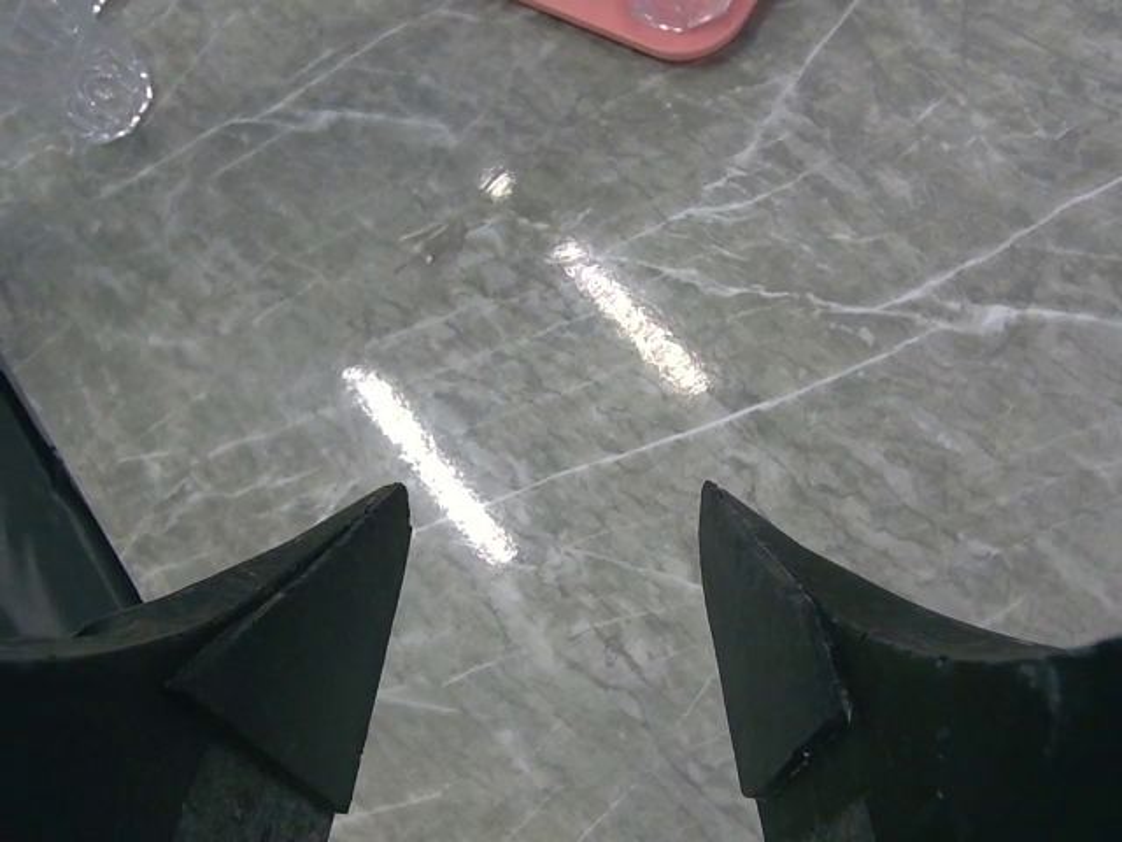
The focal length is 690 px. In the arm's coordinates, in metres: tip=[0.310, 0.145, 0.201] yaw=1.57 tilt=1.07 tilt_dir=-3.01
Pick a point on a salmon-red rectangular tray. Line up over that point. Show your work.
Salmon-red rectangular tray: at (723, 30)
Spot straight below the gripper: (659, 525)
Error right in the picture ≈ 0.040 m
Error up in the picture ≈ 0.250 m
Picture right, in the arm's axes = (cos(yaw), sin(yaw)) = (cos(1.57), sin(1.57)) = (0.001, 1.000)
Picture up, in the arm's axes = (-sin(yaw), cos(yaw)) = (-1.000, 0.001)
Move = error right * picture right + error up * picture up = 0.040 * (0.001, 1.000) + 0.250 * (-1.000, 0.001) = (-0.250, 0.040) m
New position = tip + move = (0.310, 0.145) + (-0.250, 0.040) = (0.060, 0.185) m
Distance to move = sqrt((-0.250)^2 + 0.040^2) = 0.253 m
Already lined up (within 0.02 m)? 0.253 >= 0.02, so no
